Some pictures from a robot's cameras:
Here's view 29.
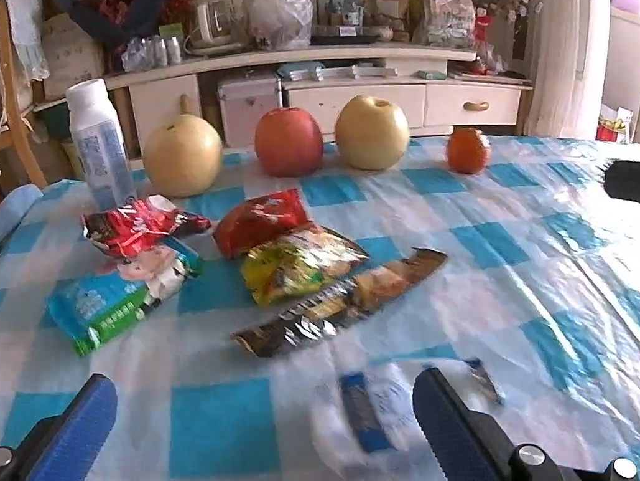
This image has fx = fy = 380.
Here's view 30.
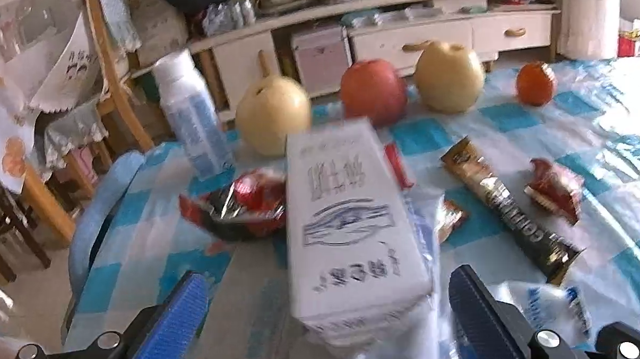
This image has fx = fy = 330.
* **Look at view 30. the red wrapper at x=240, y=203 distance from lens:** 17cm
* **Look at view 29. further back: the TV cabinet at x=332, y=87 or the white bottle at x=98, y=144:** the TV cabinet
